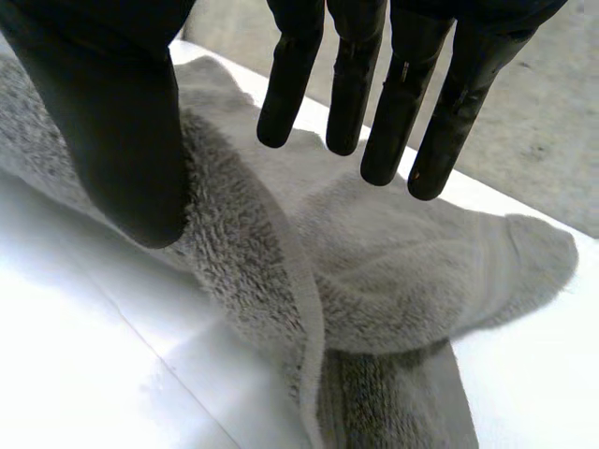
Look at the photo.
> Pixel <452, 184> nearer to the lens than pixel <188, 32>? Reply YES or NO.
YES
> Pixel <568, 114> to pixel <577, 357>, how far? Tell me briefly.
The 3D distance between pixel <568, 114> and pixel <577, 357> comes to 35.6 cm.
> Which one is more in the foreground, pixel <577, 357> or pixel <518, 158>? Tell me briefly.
The nearer to the camera, of pixel <577, 357> and pixel <518, 158>, is pixel <577, 357>.
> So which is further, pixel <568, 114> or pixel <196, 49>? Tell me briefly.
Between pixel <196, 49> and pixel <568, 114>, the one that lies farther from the camera is pixel <196, 49>.
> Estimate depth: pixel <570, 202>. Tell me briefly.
Pixel <570, 202> appears at a camera distance of 50.7 cm.
